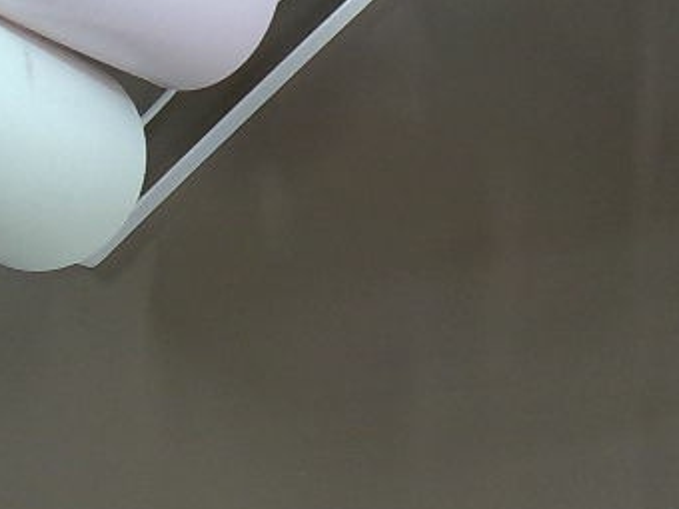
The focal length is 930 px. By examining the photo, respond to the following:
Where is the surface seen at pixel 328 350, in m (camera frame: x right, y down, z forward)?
(-0.004, 0.040, 0.381)

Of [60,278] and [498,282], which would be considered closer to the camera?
[498,282]

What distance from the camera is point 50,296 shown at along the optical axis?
1.344 ft

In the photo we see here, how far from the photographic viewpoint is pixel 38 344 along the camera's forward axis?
16.04 inches

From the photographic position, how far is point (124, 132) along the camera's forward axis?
0.308 m

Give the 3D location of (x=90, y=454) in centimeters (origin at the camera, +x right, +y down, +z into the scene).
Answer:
(-10.6, 8.5, 39.5)

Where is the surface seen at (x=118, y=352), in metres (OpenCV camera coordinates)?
(-0.094, 0.042, 0.399)

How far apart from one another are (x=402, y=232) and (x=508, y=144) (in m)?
0.056

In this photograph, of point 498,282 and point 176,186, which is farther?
point 176,186

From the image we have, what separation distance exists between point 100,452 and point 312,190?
0.143 m

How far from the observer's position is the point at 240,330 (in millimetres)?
390

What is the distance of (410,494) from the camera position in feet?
1.198

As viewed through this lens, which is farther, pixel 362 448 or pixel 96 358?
pixel 96 358

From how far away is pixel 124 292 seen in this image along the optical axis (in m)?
0.403

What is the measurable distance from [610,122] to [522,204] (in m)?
0.047

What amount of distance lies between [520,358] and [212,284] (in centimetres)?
13.2

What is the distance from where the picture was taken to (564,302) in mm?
364

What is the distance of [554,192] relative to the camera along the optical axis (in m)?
0.372

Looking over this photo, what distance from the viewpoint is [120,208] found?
31.0cm

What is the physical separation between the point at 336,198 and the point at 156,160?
81 millimetres

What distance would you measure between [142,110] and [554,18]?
17.7cm
